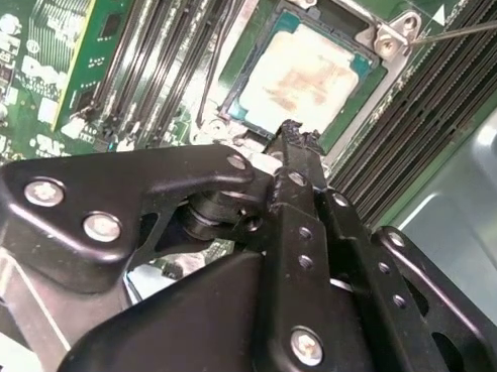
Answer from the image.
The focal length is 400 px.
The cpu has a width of 43 millimetres.
